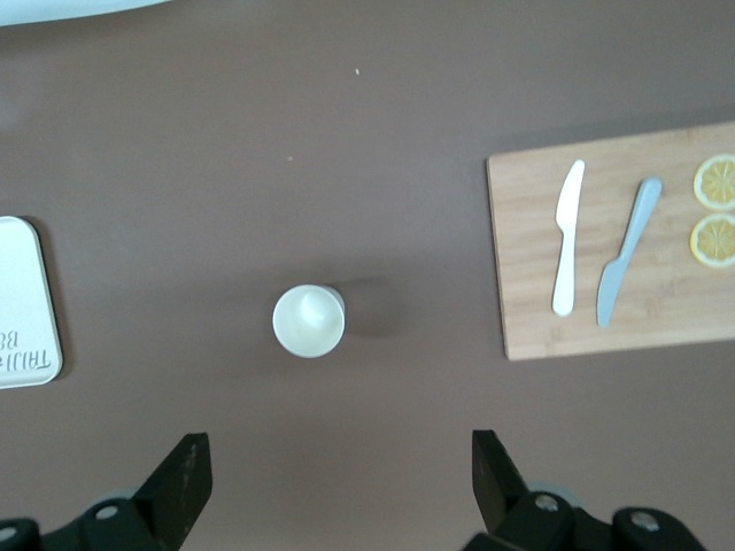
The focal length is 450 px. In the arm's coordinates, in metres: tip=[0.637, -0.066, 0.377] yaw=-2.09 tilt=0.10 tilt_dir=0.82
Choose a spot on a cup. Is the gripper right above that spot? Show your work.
Cup: pixel (310, 310)
Where the gripper would land: (389, 297)
Gap right in the image ≈ -0.093 m
Gap up in the image ≈ -0.013 m
Image right, in the arm's axes = (cos(yaw), sin(yaw)) = (cos(-2.09), sin(-2.09)) = (-0.496, -0.868)
Image up, in the arm's axes = (-sin(yaw), cos(yaw)) = (0.868, -0.496)
Move = gap right * image right + gap up * image up = -0.093 * (-0.496, -0.868) + (-0.013) * (0.868, -0.496) = (0.035, 0.087) m
Target = tip + move = (0.637, -0.066) + (0.035, 0.087) = (0.672, 0.021) m
Length of the move = sqrt(0.035^2 + 0.087^2) = 0.094 m
Lined up (within 0.02 m)? 0.094 >= 0.02, so no
